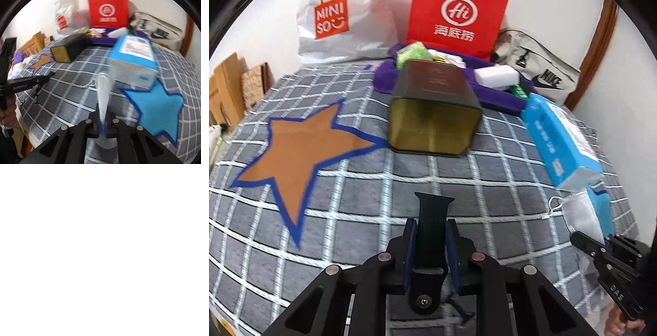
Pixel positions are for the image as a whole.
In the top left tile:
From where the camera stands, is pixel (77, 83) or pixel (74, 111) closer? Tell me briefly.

I'd say pixel (74, 111).

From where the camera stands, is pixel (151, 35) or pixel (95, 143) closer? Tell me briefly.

I'd say pixel (95, 143).

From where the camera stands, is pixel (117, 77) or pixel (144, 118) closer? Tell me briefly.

I'd say pixel (144, 118).

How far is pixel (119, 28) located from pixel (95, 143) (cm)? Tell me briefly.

About 50.5 centimetres apart.

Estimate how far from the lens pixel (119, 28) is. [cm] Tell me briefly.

Around 35.0 centimetres.

